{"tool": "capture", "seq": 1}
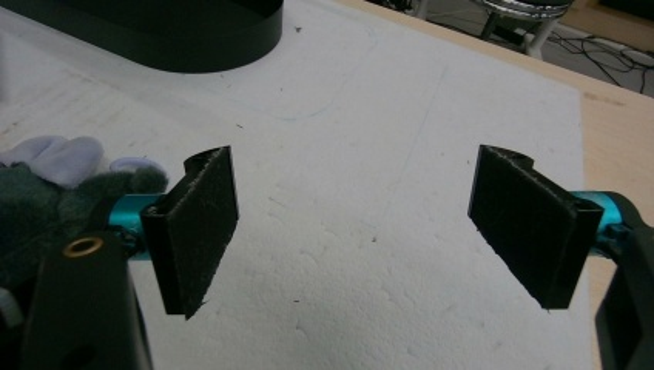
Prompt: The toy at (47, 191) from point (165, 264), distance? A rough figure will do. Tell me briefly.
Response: 10 centimeters or so.

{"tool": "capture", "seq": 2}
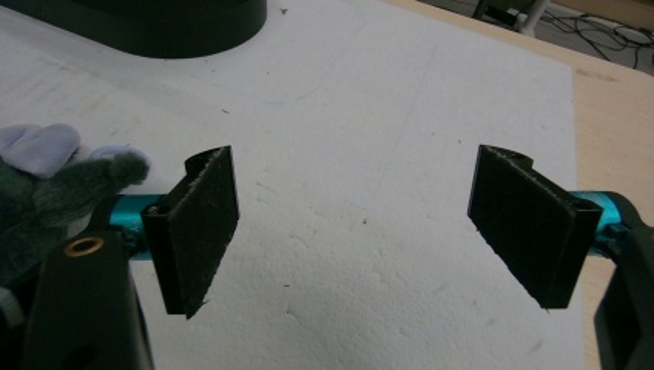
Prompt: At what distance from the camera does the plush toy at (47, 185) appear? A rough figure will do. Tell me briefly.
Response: 13 centimeters from the camera.

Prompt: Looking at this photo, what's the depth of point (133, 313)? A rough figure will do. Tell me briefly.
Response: It's about 5 centimeters away.

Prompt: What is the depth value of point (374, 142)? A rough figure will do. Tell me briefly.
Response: Looks like 23 centimeters.

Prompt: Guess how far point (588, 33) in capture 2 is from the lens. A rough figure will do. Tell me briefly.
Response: Roughly 168 centimeters from the viewpoint.

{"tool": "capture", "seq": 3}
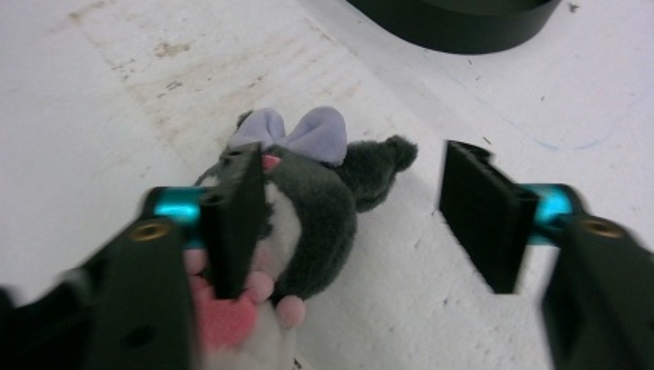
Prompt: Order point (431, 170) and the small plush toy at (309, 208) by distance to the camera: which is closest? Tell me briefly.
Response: Closer: the small plush toy at (309, 208)

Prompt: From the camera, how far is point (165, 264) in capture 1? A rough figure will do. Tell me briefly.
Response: Roughly 7 centimeters from the viewpoint.

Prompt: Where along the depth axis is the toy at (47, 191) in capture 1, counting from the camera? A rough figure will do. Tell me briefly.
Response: Somewhere near 13 centimeters.

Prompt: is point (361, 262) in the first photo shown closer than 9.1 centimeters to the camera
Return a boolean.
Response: false

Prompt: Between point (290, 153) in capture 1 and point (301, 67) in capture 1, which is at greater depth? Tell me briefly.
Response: It's point (301, 67) in capture 1.

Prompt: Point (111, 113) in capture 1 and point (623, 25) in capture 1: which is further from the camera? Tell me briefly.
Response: Probably point (623, 25) in capture 1.

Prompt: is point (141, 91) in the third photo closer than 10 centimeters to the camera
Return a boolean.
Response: false

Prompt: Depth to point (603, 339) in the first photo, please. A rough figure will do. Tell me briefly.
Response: Somewhere near 7 centimeters.

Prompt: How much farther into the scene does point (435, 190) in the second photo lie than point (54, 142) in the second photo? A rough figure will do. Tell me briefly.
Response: By about 7 centimeters.

